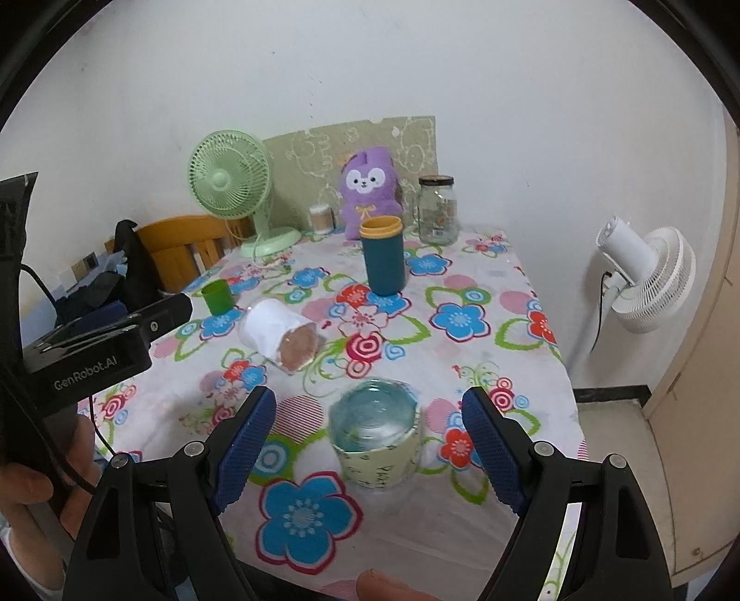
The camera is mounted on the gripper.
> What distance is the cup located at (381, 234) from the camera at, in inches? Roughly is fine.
15 in
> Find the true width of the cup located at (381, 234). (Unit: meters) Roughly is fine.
0.06 m
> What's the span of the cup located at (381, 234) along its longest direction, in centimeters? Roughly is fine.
12 cm
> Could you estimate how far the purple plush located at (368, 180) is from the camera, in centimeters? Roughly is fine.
59 cm
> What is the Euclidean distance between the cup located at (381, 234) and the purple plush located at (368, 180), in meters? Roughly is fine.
0.29 m
